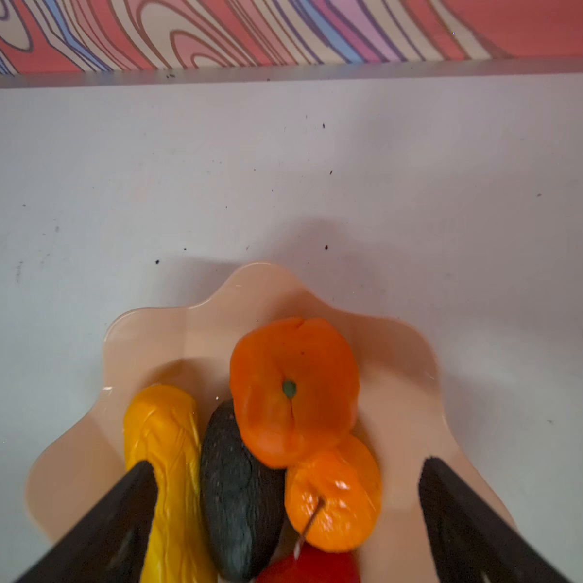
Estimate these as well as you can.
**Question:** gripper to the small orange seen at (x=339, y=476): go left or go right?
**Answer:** Right.

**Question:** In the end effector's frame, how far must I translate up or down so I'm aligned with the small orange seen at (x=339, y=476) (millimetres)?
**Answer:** Down by 77 millimetres.

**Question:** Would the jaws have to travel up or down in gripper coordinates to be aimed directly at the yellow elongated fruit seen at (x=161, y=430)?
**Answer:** Down.

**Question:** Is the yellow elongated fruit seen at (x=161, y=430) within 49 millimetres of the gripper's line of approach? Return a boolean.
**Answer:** False

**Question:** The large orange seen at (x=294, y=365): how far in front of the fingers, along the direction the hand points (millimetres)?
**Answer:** 62 millimetres.

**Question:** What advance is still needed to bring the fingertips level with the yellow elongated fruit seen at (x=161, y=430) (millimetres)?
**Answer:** 72 millimetres.

